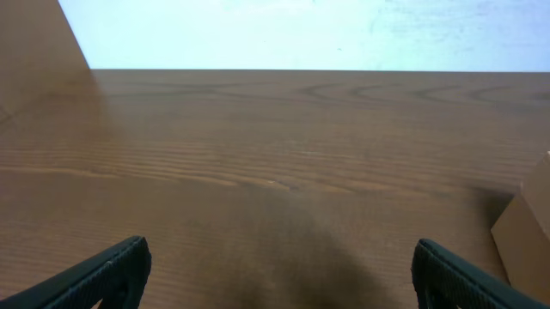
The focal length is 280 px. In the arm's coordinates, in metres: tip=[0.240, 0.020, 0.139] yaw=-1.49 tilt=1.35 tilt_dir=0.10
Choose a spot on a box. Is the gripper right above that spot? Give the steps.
Box: pixel (520, 230)
Spot straight below the gripper: below the picture
Offset right in the picture: about 0.194 m
Offset up in the picture: about 0.087 m
Picture right, in the arm's axes = (cos(yaw), sin(yaw)) = (cos(-1.49), sin(-1.49)) = (0.081, -0.997)
Picture up, in the arm's axes = (-sin(yaw), cos(yaw)) = (0.997, 0.081)
Move = offset right * picture right + offset up * picture up = 0.194 * (0.081, -0.997) + 0.087 * (0.997, 0.081) = (0.102, -0.186) m
Goal = tip + move = (0.240, 0.020) + (0.102, -0.186) = (0.342, -0.166) m
Distance to move = sqrt(0.102^2 + (-0.186)^2) = 0.212 m
Lined up (within 0.02 m)? 0.212 >= 0.02, so no
